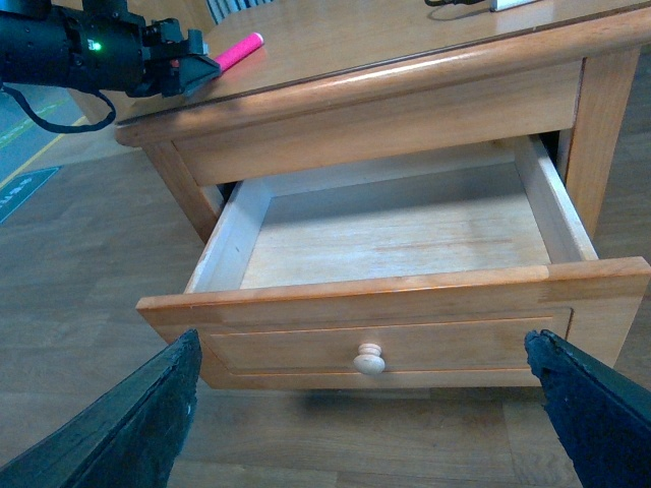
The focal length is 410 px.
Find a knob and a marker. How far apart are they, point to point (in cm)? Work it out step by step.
Knob: pixel (368, 358), depth ≈ 32.2 cm
Marker: pixel (236, 49), depth ≈ 44.6 cm
Difference across the image ≈ 33.6 cm
Depth difference = 44.6 − 32.2 = 12.4 cm
Straight-line distance = √(difference across the image² + depth difference²) = √(33.6² + 12.4²) = 35.8 cm
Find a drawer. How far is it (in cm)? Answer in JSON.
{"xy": [387, 285], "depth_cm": 28.0}
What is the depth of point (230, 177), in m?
0.438
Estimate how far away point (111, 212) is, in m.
1.389
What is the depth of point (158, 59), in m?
0.348
